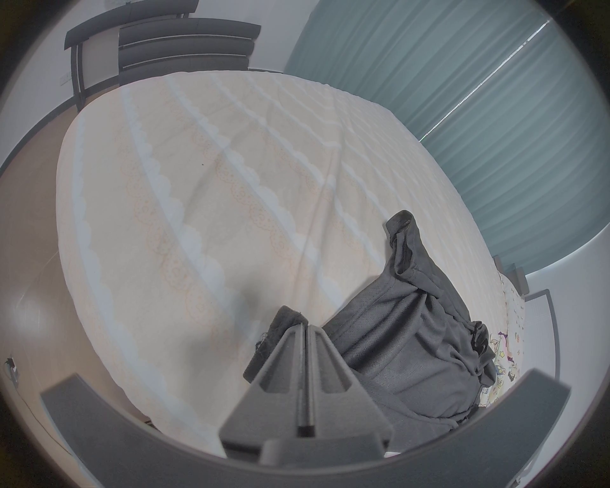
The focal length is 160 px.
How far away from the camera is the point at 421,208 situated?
0.301 meters

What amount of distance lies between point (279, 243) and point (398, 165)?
1.254 ft

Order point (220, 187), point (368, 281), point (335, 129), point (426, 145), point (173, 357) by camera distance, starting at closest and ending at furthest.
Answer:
1. point (173, 357)
2. point (220, 187)
3. point (368, 281)
4. point (335, 129)
5. point (426, 145)

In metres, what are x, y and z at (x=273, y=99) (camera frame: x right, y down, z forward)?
(-0.056, -0.264, 0.239)

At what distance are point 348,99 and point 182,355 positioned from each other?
750 millimetres

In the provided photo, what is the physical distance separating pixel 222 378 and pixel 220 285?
6.1cm

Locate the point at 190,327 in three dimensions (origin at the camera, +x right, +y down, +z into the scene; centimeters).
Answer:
(-7.1, 5.2, 8.3)

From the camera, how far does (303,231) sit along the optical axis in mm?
148

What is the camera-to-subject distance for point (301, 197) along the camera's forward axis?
163 millimetres

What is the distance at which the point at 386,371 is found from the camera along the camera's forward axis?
12.6cm

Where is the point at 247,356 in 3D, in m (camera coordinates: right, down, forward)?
(-0.037, 0.074, 0.091)

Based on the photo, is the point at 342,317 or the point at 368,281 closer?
the point at 342,317

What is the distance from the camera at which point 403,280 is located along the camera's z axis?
15.3 centimetres

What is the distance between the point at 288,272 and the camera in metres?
0.127

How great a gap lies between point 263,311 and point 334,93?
0.642 m

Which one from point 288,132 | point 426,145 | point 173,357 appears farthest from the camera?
point 426,145

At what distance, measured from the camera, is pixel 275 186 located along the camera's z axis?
0.155 meters

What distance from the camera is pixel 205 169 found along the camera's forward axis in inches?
5.03

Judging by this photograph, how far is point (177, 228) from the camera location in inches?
3.97

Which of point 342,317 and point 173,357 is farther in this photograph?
point 342,317

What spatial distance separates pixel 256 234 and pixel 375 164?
270 millimetres

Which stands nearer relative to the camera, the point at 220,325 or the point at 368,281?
the point at 220,325

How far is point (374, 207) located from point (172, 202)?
0.229 meters
